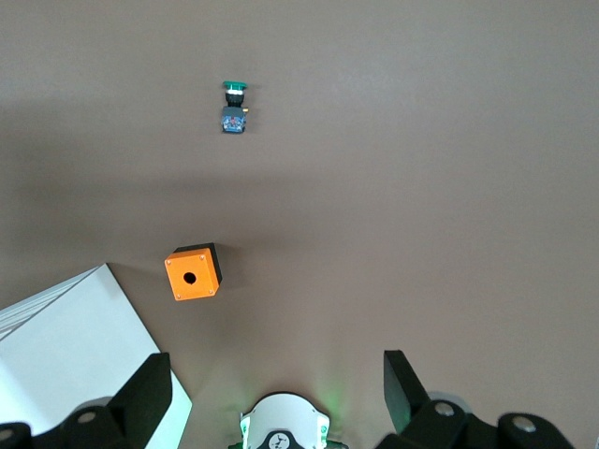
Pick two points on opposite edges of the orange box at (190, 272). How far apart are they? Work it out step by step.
Real span ≈ 8.5 cm
Opposite edges: (169, 278), (218, 266)
Span in the image = √((218 - 169)² + (278 - 266)²) = 50 px
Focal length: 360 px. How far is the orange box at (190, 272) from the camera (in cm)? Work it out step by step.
Depth = focal length × real span / span in the image = 360 × 8.5 / 50 = 61.2 cm
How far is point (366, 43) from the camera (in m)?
0.567
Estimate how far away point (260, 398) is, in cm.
76.8
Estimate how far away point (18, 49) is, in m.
0.575
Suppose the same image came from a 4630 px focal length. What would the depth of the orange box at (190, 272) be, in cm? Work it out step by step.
Depth = focal length × real span / span in the image = 4630 × 8.5 / 50 = 787.1 cm
